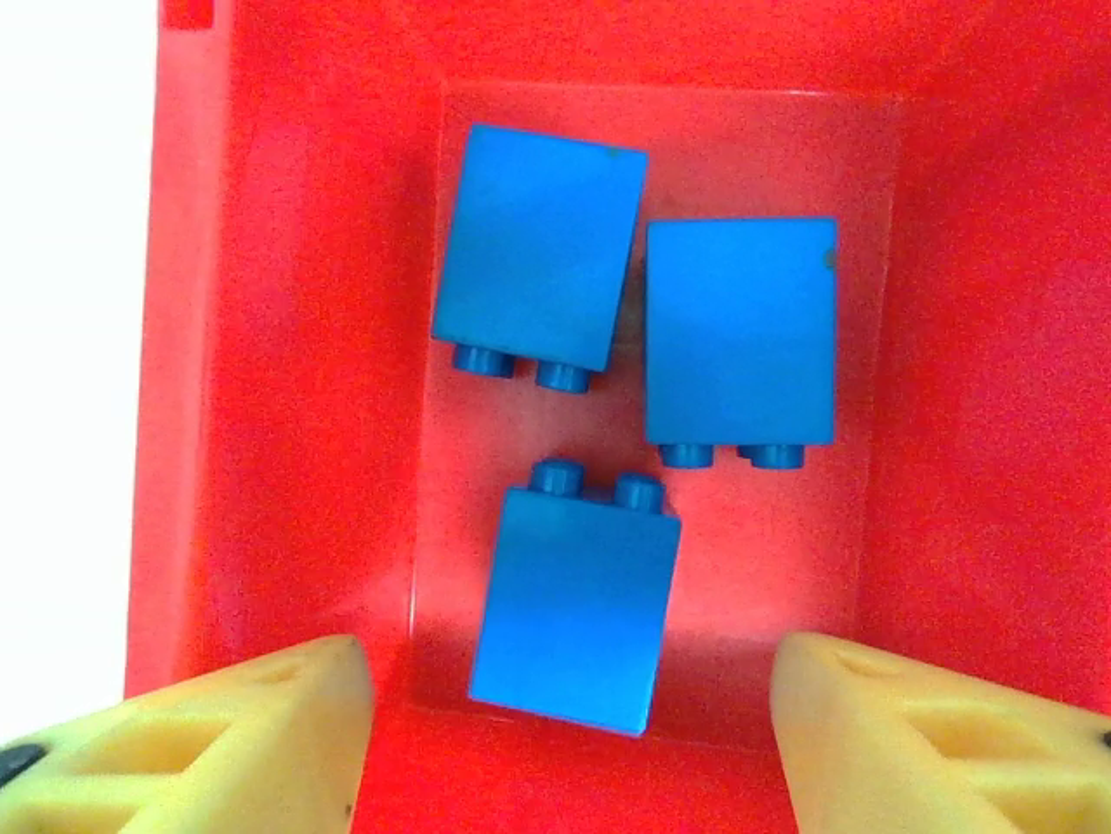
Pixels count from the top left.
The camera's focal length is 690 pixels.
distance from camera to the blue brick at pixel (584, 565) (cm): 11
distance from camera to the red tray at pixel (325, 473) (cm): 11
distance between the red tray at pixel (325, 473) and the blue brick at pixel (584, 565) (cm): 5
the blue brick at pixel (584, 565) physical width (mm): 30
